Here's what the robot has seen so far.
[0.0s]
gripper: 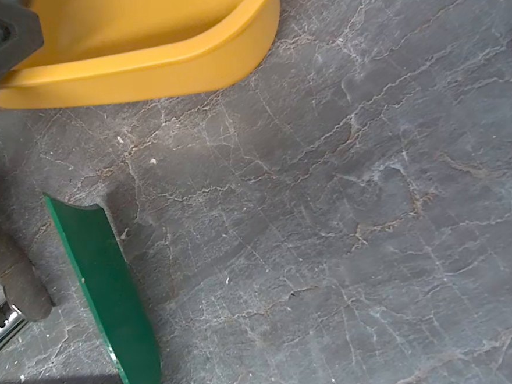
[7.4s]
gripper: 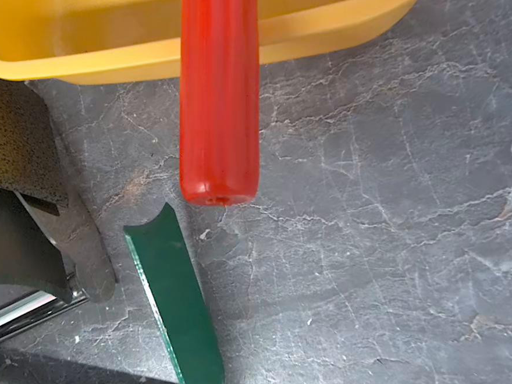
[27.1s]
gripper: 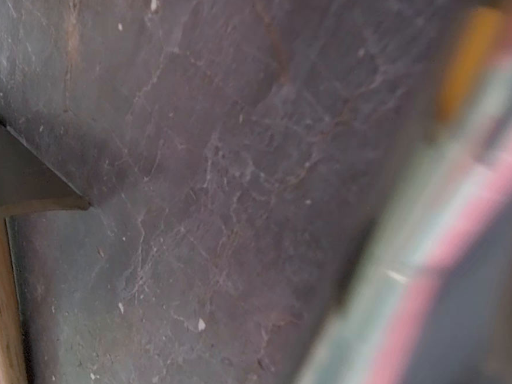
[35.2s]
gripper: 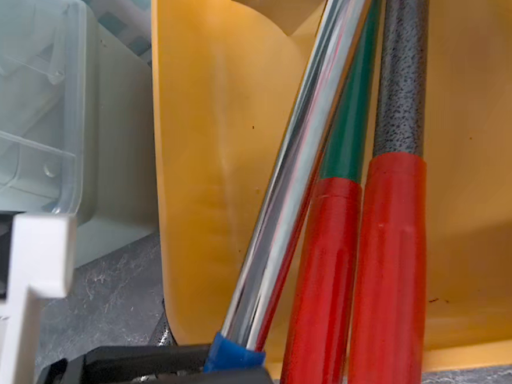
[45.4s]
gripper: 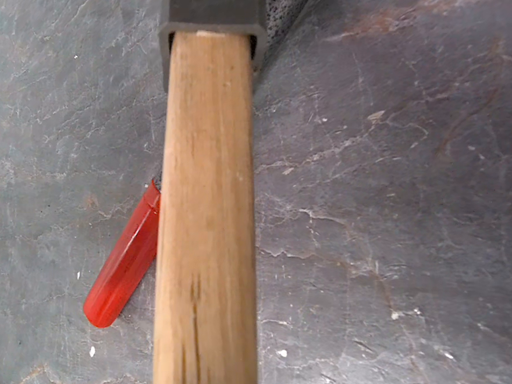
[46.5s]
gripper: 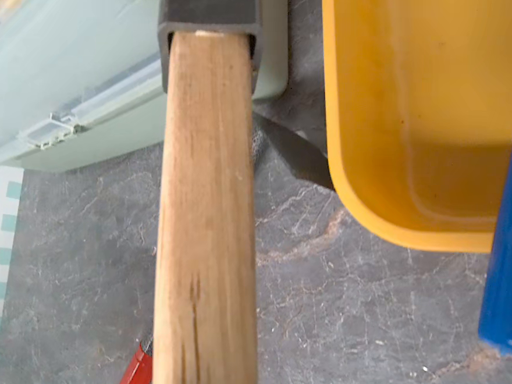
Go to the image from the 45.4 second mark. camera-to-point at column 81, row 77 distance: 335 millimetres.
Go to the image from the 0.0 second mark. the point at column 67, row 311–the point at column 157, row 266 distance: 70 millimetres.
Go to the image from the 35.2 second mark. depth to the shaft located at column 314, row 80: 192 millimetres.
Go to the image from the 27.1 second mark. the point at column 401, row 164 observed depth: 77 millimetres.
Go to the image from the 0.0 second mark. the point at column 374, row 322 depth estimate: 206 millimetres.
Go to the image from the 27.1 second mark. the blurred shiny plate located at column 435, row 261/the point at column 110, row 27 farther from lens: The point at column 110, row 27.
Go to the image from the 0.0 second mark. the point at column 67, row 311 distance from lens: 239 millimetres.
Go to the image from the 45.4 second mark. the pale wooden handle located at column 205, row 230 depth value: 88 millimetres.
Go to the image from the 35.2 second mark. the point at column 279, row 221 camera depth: 180 millimetres.
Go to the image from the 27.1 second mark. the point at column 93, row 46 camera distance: 137 millimetres.
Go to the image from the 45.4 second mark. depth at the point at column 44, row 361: 329 millimetres.
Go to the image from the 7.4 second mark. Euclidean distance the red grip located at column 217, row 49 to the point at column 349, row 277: 134 millimetres.
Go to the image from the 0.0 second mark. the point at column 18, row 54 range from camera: 178 millimetres.
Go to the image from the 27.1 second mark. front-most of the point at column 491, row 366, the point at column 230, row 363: The point at column 491, row 366.
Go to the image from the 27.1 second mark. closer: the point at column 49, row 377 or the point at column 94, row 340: The point at column 94, row 340.
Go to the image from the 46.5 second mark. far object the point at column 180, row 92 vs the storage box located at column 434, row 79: The storage box located at column 434, row 79.
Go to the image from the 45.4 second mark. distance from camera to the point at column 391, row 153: 178 millimetres.
